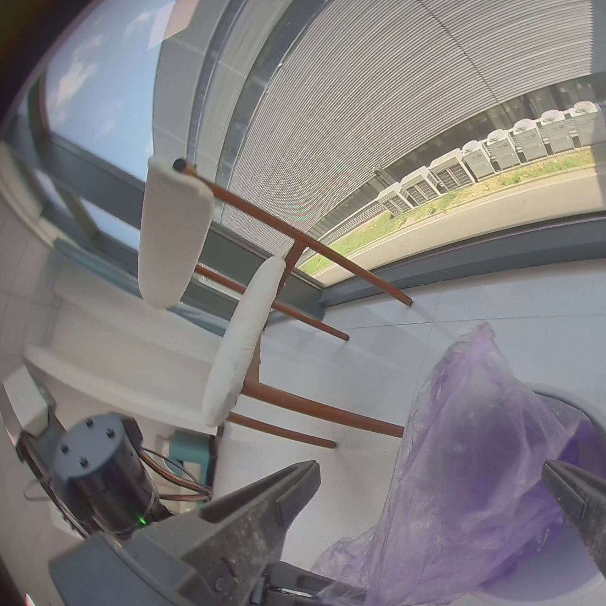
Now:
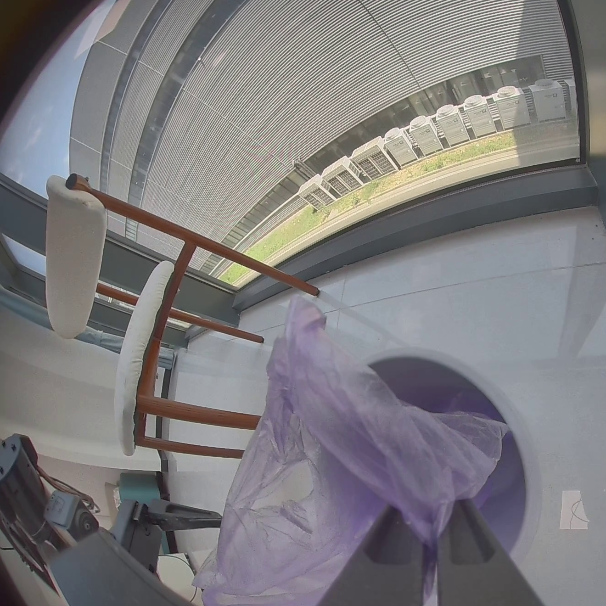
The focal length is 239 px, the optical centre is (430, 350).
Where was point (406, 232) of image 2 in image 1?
[505, 258]
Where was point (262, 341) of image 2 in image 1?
[347, 339]
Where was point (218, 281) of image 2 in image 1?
[307, 276]
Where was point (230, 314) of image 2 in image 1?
[316, 308]
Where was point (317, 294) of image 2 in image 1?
[409, 304]
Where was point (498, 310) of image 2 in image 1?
[589, 346]
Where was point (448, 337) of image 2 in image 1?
[539, 365]
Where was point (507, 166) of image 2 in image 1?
out of view
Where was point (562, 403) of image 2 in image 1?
out of view
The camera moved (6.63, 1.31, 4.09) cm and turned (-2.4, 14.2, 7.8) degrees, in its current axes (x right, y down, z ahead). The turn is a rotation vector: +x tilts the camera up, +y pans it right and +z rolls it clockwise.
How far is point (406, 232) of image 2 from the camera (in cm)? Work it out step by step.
In image 1: (505, 258)
Lens distortion: too large to triangulate
Estimated depth ≈ 52.4 cm
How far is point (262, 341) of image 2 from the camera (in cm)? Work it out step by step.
In image 1: (347, 339)
Lens distortion: too large to triangulate
Estimated depth ≈ 81.1 cm
